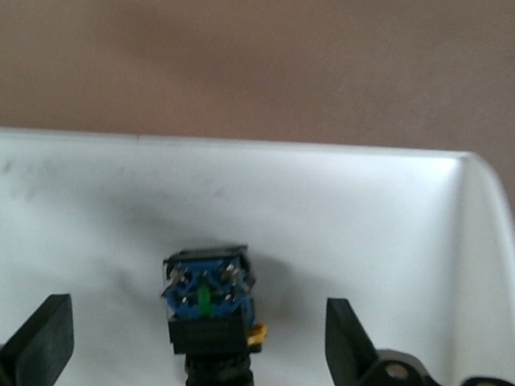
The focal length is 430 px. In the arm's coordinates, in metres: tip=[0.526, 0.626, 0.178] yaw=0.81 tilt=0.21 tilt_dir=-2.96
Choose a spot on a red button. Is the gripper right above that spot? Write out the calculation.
Red button: pixel (205, 302)
Spot straight below the gripper: (224, 272)
Gap right in the image ~ -0.009 m
Gap up in the image ~ -0.014 m
Image right, in the arm's axes = (cos(yaw), sin(yaw)) = (cos(0.81), sin(0.81)) = (0.689, 0.724)
Image up, in the arm's axes = (-sin(yaw), cos(yaw)) = (-0.724, 0.689)
Move = gap right * image right + gap up * image up = -0.009 * (0.689, 0.724) + (-0.014) * (-0.724, 0.689) = (0.004, -0.016) m
New position = tip + move = (0.526, 0.626) + (0.004, -0.016) = (0.530, 0.610) m
Distance to move = sqrt(0.004**2 + (-0.016)**2) = 0.016 m
Lined up (within 0.02 m)? 0.016 < 0.02, so yes
